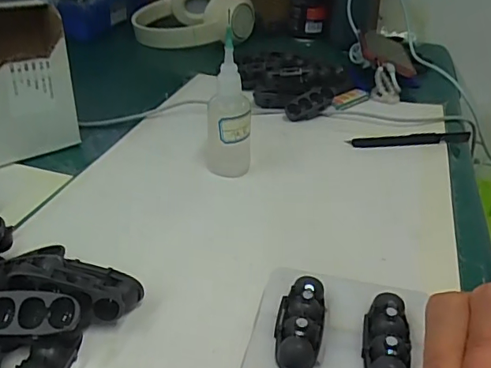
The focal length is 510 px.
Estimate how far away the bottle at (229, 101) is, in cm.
43.6
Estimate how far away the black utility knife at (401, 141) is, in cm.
52.1
